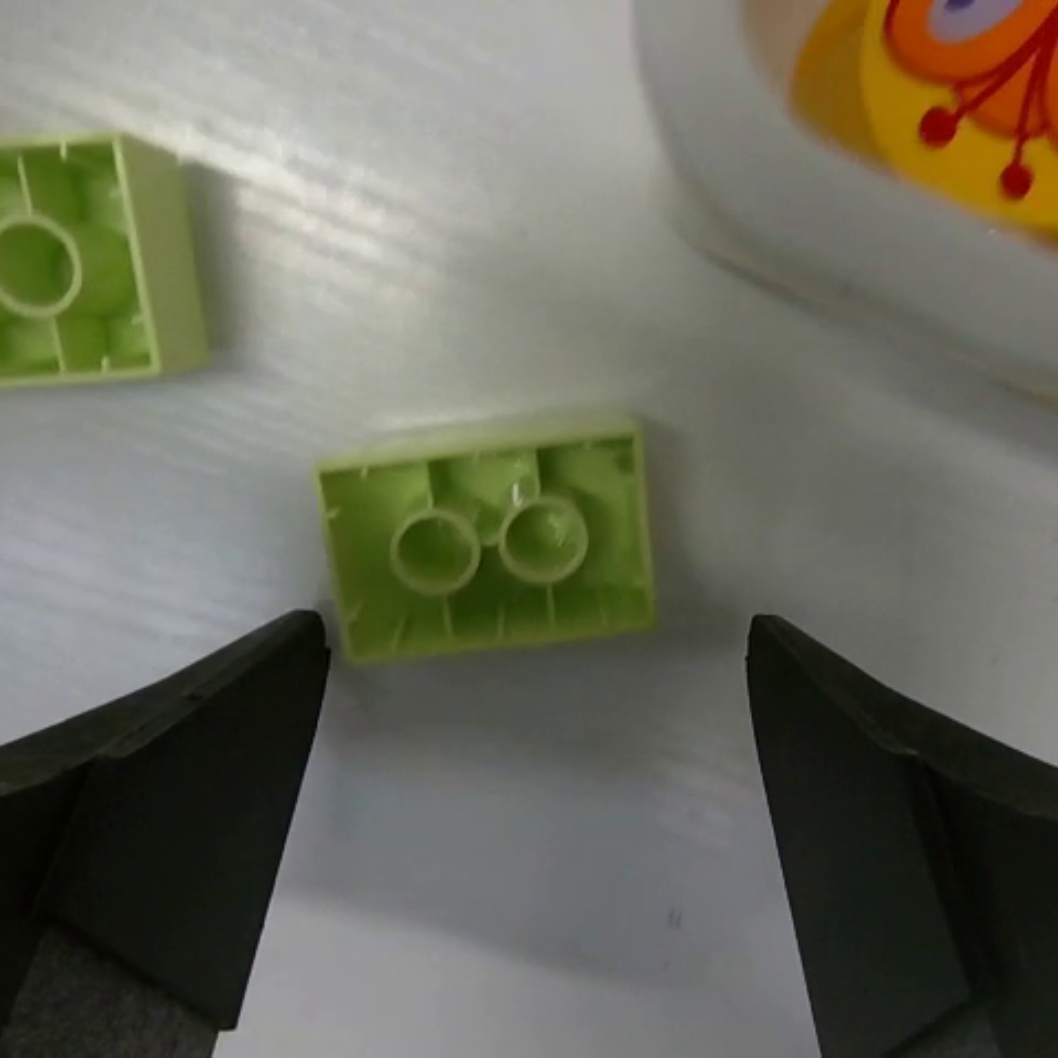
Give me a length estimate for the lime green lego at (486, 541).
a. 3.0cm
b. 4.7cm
b. 4.7cm
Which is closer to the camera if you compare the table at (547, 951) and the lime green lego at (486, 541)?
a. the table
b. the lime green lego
b. the lime green lego
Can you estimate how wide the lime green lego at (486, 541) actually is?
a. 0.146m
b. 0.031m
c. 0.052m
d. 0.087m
b. 0.031m
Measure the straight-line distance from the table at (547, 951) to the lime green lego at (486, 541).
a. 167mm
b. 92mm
b. 92mm
